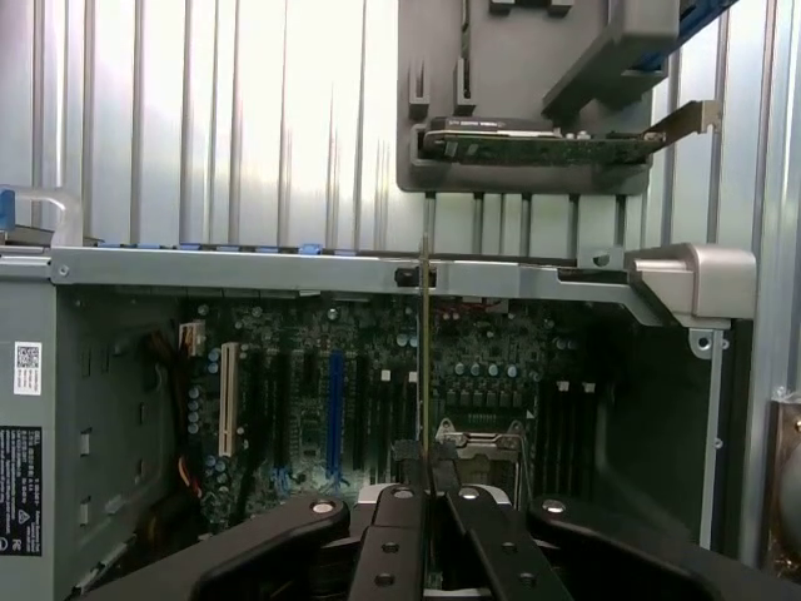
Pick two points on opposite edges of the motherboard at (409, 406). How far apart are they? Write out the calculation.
Actual span ≈ 31.7 cm
Endpoints: (187, 416), (593, 399)
Apparent span = √((593 - 187)² + (416 - 399)²) = 406 px
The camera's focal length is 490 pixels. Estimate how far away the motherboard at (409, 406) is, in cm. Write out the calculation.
Distance from the camera = focal length × actual span / apparent span = 490 × 31.7 / 406 = 38.3 cm
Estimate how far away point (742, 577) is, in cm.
7.6
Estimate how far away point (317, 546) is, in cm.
9.4
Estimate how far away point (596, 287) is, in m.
0.25
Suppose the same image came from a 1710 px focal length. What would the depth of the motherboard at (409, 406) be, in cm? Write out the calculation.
Distance from the camera = focal length × actual span / apparent span = 1710 × 31.7 / 406 = 133.5 cm
